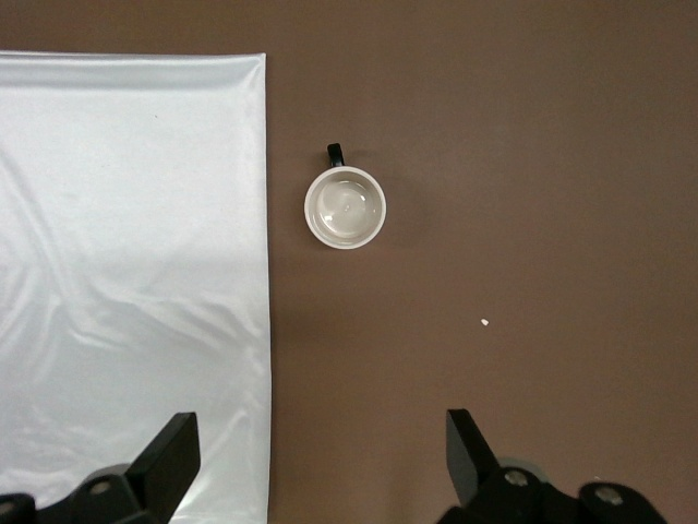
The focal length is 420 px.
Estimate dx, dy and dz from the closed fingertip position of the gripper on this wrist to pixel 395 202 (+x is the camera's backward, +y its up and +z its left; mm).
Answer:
(-419, 144, -71)

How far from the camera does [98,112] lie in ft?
1.873

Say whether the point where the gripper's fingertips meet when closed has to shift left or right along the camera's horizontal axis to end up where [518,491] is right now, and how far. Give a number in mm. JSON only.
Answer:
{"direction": "right", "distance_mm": 50}

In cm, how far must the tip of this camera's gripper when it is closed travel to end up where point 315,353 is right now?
45.6

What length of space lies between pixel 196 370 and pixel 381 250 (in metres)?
0.322

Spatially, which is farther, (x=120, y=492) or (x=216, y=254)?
(x=216, y=254)

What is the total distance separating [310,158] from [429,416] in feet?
1.341

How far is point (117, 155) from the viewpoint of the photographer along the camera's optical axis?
1.897ft

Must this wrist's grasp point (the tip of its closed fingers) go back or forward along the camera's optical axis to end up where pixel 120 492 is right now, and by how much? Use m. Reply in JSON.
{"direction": "back", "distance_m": 0.062}

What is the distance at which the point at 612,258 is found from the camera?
1.920 ft

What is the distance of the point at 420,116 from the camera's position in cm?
56.7

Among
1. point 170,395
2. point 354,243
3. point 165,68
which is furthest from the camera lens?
point 170,395

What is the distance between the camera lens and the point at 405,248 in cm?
59.0

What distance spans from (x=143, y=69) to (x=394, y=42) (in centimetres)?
33.8

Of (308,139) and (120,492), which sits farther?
(308,139)

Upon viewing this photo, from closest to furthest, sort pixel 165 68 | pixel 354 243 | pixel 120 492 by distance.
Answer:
pixel 120 492 < pixel 354 243 < pixel 165 68

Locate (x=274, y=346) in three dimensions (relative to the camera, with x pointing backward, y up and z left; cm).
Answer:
(-61.2, -12.0, 11.2)

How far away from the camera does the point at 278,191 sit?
1.916 feet

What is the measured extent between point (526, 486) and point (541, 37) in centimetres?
60.7

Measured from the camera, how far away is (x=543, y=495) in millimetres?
99

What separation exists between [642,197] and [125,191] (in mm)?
714

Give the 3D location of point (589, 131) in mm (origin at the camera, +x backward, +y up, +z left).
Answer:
(-564, 178, -320)

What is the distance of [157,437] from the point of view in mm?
129

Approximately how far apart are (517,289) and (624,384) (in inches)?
8.47

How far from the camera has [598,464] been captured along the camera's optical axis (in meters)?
0.626

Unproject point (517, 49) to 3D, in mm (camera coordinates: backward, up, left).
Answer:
(-553, 283, -219)
